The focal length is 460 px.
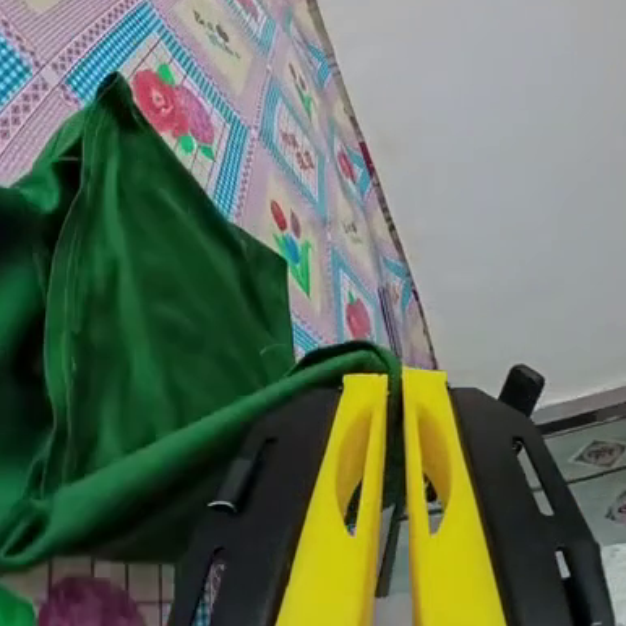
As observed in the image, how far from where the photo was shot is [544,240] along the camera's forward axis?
1373mm

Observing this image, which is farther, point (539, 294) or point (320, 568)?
point (539, 294)

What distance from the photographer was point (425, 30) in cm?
131.4

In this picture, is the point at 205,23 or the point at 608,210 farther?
the point at 608,210

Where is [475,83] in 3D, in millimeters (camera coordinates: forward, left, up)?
(1313, -481, 745)

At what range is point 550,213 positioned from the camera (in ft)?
4.416

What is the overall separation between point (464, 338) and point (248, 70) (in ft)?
3.662

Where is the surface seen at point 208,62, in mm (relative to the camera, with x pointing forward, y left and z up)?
(658, 171, 384)

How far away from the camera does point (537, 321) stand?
1.442 metres

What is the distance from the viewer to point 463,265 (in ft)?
4.848

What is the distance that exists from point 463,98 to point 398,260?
0.571 meters

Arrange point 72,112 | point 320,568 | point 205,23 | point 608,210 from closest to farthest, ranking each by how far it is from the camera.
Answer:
point 320,568 < point 72,112 < point 205,23 < point 608,210

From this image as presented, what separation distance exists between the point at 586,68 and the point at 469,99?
397mm

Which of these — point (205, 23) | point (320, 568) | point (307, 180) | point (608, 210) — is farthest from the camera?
point (608, 210)

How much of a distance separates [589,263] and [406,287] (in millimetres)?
630

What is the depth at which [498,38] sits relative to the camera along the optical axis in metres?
1.249

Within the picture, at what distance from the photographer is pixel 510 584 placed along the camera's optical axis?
62 mm

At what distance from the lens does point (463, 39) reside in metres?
1.286

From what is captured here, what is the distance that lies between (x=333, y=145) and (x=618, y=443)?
337.3 cm

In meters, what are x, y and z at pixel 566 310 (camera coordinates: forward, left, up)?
(1.400, -0.853, 0.030)

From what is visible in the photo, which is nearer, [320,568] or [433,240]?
[320,568]

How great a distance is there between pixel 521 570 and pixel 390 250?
1435 mm

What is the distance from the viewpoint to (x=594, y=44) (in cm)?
115.8
